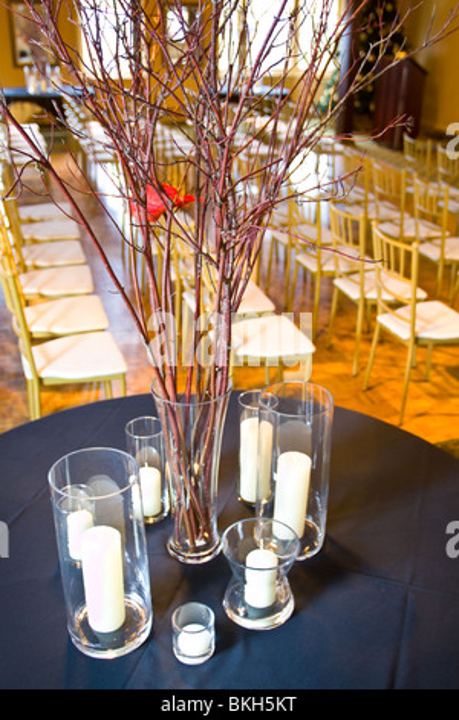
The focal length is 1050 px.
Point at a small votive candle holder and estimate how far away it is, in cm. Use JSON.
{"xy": [259, 572], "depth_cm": 137.7}
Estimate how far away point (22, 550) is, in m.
1.561
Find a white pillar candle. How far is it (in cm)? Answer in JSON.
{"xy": [103, 578], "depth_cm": 134.0}
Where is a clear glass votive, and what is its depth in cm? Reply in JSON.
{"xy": [101, 550], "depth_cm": 132.8}
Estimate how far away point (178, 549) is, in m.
1.554
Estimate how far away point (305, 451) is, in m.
1.562
